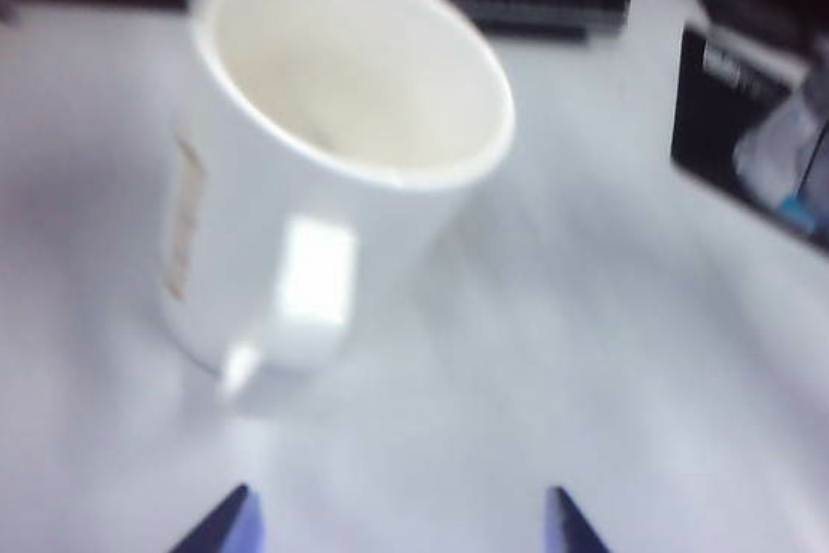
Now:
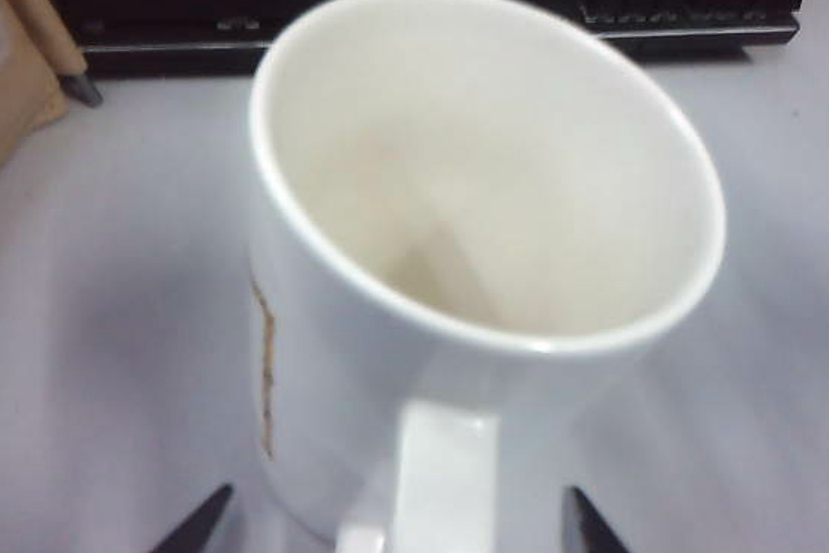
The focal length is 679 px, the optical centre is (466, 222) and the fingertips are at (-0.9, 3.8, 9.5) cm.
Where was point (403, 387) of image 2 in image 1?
[292, 208]
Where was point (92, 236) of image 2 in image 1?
[16, 136]
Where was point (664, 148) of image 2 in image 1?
[479, 75]
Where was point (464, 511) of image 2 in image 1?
[330, 287]
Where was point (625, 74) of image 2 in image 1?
[459, 23]
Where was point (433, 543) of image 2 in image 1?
[308, 303]
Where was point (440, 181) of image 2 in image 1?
[325, 95]
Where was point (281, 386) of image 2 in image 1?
[198, 227]
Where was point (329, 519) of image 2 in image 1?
[222, 347]
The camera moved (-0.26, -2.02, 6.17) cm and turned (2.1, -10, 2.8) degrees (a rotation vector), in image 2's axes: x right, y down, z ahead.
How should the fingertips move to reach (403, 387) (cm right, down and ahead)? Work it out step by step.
Match in image 1: (292, 208)
Lens distortion: small
With the camera's turn undone = (292, 208) rotated by (-2.1, 10, -2.8) degrees = (414, 238)
Disparity in y = 238 − 387 = -149 px
Pixels from centre = 238 − 222 = 16 px
Depth = (focal length × move down − pixels from centre × move ahead) / disparity = (679 × (-2.02) − 16 × 6.17) / (-149) = (-1371.58 − 98.72) / (-149) = -1470.3 / (-149) = 9.9 cm
Right of the camera = (x − centre x) × depth / focal length = (403 − 466) × 9.9 / 679 = -0.9 cm
Down from the camera = (y − centre y) × depth / focal length = (387 − 222) × 9.9 / 679 = 2.4 cm
Offset = (right, down, depth) − fingertips = (-0.9, 2.4, 9.9) − (-0.9, 3.8, 9.5) = (0.0, -1.4, 0.4) cm
Between the fingers? maybe
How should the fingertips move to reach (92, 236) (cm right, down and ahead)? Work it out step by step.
Match in image 1: (16, 136)
Lens distortion: small
With the camera's turn undone = (16, 136) rotated by (-2.1, 10, -2.8) degrees = (169, 185)
Disparity in x = 169 − 92 = 77 px
Pixels from centre = 169 − 466 = -297 px
Depth = (focal length × move right − pixels from centre × move ahead) / disparity = (679 × (-0.26) − (-297) × 6.17) / 77 = (-176.54 − (-1832.49)) / 77 = 1655.95 / 77 = 21.5 cm
Right of the camera = (x − centre x) × depth / focal length = (92 − 466) × 21.5 / 679 = -11.8 cm
Down from the camera = (y − centre y) × depth / focal length = (236 − 222) × 21.5 / 679 = 0.4 cm
Offset = (right, down, depth) − fingertips = (-11.8, 0.4, 21.5) − (-0.9, 3.8, 9.5) = (-10.9, -3.4, 12.0) cm
Between the fingers? no
